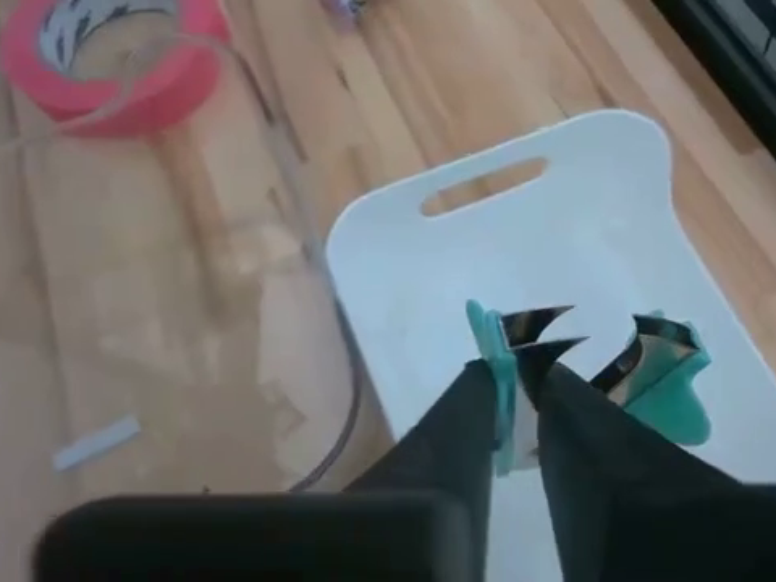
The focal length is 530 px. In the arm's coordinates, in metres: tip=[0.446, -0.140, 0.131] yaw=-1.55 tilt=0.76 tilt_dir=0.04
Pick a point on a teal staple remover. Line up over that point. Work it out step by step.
Teal staple remover: at (644, 380)
Spot straight below the gripper: (492, 454)
Offset right in the picture ≈ 0.031 m
Offset up in the picture ≈ 0.003 m
Picture right, in the arm's axes = (cos(yaw), sin(yaw)) = (cos(-1.55), sin(-1.55)) = (0.021, -1.000)
Picture up, in the arm's axes = (-sin(yaw), cos(yaw)) = (1.000, 0.021)
Move = offset right × picture right + offset up × picture up = 0.031 × (0.021, -1.000) + 0.003 × (1.000, 0.021) = (0.004, -0.031) m
Goal = tip + move = (0.446, -0.140) + (0.004, -0.031) = (0.450, -0.171) m
Length of the move = √(0.004² + (-0.031)²) = 0.031 m
Already lined up (within 0.02 m)? 0.031 ≥ 0.02, so no
